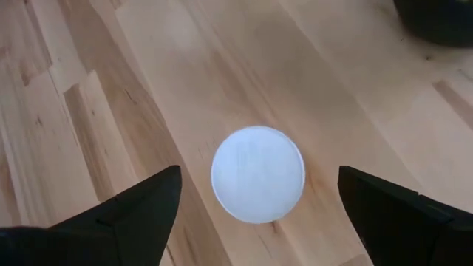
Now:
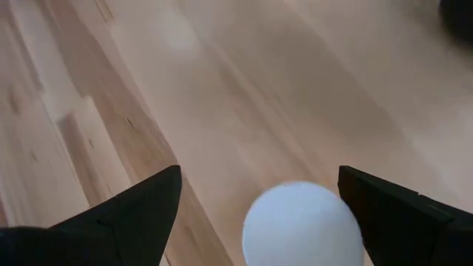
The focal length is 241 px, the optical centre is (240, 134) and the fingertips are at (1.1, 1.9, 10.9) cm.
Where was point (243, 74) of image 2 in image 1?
[231, 56]
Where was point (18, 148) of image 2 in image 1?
[26, 114]
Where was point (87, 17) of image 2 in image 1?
[96, 0]
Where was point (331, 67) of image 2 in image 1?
[306, 52]
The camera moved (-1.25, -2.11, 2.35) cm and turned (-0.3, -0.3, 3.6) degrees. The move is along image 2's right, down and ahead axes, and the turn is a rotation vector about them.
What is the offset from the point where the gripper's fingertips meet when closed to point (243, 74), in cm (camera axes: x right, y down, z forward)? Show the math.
In image 1: (231, 56)
Lens distortion: small
Corrected for the turn = (231, 56) rotated by (0.3, 0.3, -3.6) degrees = (227, 55)
Shift in y = 55 − 74 = -19 px
Pixels from centre = 55 − 134 = -79 px
Depth = (focal length × move down − pixels from centre × move ahead) ÷ shift = (241 × (-2.11) − (-79) × 2.35) ÷ (-19) = (-508.51 − (-185.65)) ÷ (-19) = -322.86 ÷ (-19) = 17.0 cm
Right of the camera = (x − centre x) × depth ÷ focal length = (243 − 240) × 17.0 ÷ 241 = 0.2 cm
Down from the camera = (y − centre y) × depth ÷ focal length = (74 − 134) × 17.0 ÷ 241 = -4.2 cm
From the fingertips = (right, down, depth) − fingertips = (0.2, -4.2, 17.0) − (1.1, 1.9, 10.9) = (-0.9, -6.1, 6.1) cm
Between the fingers? no
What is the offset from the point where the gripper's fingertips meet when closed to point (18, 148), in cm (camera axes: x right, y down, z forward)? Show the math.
In image 1: (26, 114)
Lens distortion: small
Corrected for the turn = (26, 114) rotated by (0.3, 0.3, -3.6) degrees = (27, 126)
Shift in y = 126 − 148 = -22 px
Pixels from centre = 126 − 134 = -8 px
Depth = (focal length × move down − pixels from centre × move ahead) ÷ shift = (241 × (-2.11) − (-8) × 2.35) ÷ (-22) = (-508.51 − (-18.8)) ÷ (-22) = -489.71 ÷ (-22) = 22.3 cm
Right of the camera ≈ -20.9 cm
Down from the camera ≈ 1.3 cm
From the fingertips = (right, down, depth) − fingertips = (-20.9, 1.3, 22.3) − (1.1, 1.9, 10.9) = (-22.0, -0.6, 11.4) cm
Between the fingers? no
